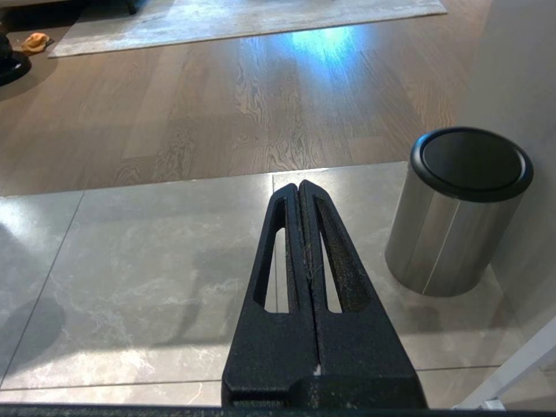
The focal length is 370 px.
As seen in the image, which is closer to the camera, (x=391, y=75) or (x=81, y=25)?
(x=391, y=75)

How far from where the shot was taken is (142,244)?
38.91 inches

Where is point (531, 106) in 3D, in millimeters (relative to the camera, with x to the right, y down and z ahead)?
(463, -186, 679)

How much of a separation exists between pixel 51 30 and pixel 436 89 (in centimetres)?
203.6

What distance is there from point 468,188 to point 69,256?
964 millimetres

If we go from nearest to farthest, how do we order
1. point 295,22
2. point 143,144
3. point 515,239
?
point 515,239, point 143,144, point 295,22

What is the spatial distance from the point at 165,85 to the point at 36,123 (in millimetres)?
521

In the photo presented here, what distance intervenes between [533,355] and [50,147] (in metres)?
1.475

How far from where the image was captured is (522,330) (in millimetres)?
763

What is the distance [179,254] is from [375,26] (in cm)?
143.9

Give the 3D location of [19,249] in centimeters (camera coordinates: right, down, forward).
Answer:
(-72.0, 11.6, 100.7)

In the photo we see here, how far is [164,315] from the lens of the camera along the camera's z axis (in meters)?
0.845

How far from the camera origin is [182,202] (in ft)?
3.541

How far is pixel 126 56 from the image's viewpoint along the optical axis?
5.738 feet

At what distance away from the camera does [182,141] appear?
127.4 centimetres

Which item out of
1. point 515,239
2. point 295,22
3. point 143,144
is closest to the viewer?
point 515,239

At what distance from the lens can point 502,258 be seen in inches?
31.93

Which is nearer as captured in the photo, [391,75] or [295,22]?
[391,75]

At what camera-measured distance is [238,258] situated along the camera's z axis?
0.936m

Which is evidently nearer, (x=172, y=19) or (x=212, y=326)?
(x=212, y=326)

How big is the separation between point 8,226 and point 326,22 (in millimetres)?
1587

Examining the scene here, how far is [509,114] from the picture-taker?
29.38 inches

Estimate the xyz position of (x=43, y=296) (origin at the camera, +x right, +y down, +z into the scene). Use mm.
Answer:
(-584, 220, 900)
